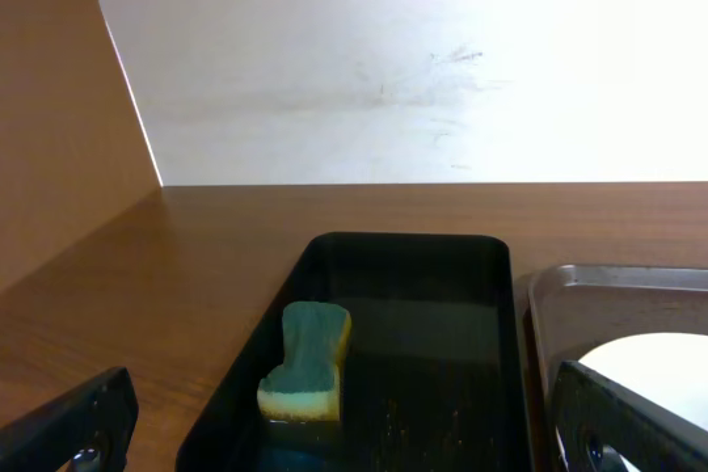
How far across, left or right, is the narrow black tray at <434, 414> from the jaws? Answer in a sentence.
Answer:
The side offset from the fingertips to the narrow black tray at <434, 414> works out to 59mm right.
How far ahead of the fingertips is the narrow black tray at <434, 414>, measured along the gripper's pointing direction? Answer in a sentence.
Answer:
The approach depth from the fingertips to the narrow black tray at <434, 414> is about 132mm.
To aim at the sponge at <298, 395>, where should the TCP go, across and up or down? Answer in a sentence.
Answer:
You point straight at the sponge at <298, 395> after moving 31mm left and 141mm down.
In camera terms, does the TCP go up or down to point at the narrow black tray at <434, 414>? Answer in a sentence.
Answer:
To point straight at the narrow black tray at <434, 414>, the robot's hand shifts in its camera picture down.
